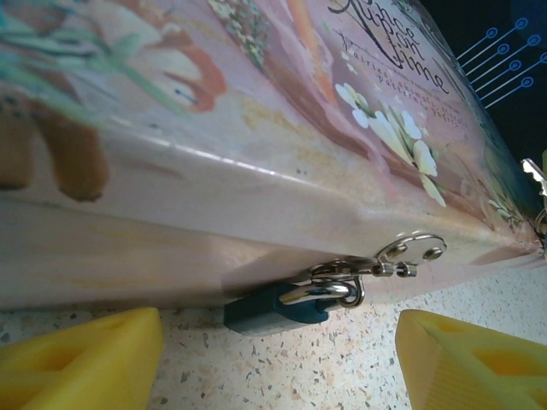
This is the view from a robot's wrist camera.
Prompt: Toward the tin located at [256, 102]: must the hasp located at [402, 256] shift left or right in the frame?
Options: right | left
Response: left

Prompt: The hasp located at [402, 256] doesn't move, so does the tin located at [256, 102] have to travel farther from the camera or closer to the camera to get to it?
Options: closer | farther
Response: farther

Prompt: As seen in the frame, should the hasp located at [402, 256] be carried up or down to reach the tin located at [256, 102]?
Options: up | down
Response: up

